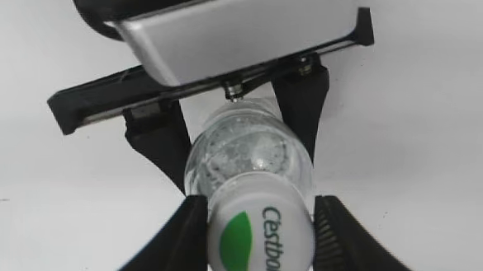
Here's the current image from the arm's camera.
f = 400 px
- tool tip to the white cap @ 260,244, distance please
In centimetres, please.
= 1.2
